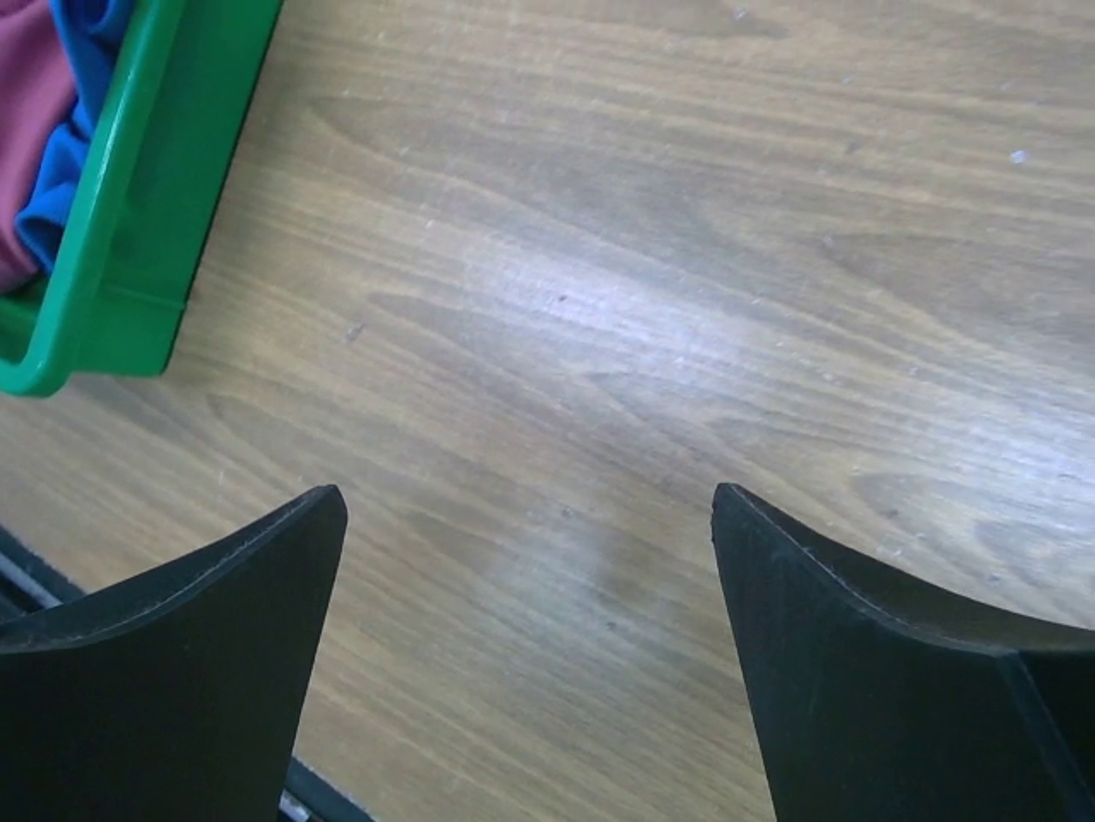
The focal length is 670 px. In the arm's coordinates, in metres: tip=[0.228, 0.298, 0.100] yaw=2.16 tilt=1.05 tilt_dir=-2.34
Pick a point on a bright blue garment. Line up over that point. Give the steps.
Bright blue garment: at (52, 197)
Spot straight below the gripper: (623, 505)
Error right in the picture ≈ -0.201 m
Error up in the picture ≈ 0.116 m
Picture right, in the arm's axes = (cos(yaw), sin(yaw)) = (cos(2.16), sin(2.16)) = (-0.556, 0.831)
Picture up, in the arm's axes = (-sin(yaw), cos(yaw)) = (-0.831, -0.556)
Move = error right × picture right + error up × picture up = -0.201 × (-0.556, 0.831) + 0.116 × (-0.831, -0.556) = (0.015, -0.232) m
Target = tip + move = (0.228, 0.298) + (0.015, -0.232) = (0.243, 0.066) m
Distance to move = √(0.015² + (-0.232)²) = 0.232 m
Lined up to begin with (within 0.02 m)? 0.232 ≥ 0.02, so no
